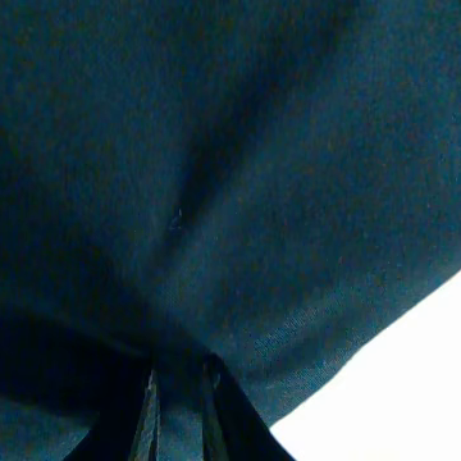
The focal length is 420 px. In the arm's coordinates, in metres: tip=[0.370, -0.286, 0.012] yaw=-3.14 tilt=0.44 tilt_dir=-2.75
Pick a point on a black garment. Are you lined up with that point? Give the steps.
Black garment: at (97, 185)
Spot straight below the gripper: (167, 360)
Offset right in the image ≈ -0.014 m
Offset up in the image ≈ 0.044 m
Image right, in the arm's axes = (cos(yaw), sin(yaw)) = (cos(-3.14), sin(-3.14)) = (-1.000, -0.002)
Image up, in the arm's axes = (-sin(yaw), cos(yaw)) = (0.002, -1.000)
Move = offset right × image right + offset up × image up = -0.014 × (-1.000, -0.002) + 0.044 × (0.002, -1.000) = (0.014, -0.044) m
Goal = tip + move = (0.370, -0.286) + (0.014, -0.044) = (0.384, -0.330) m
Length of the move = √(0.014² + (-0.044)²) = 0.046 m
Lined up (within 0.02 m)? 0.046 ≥ 0.02, so no
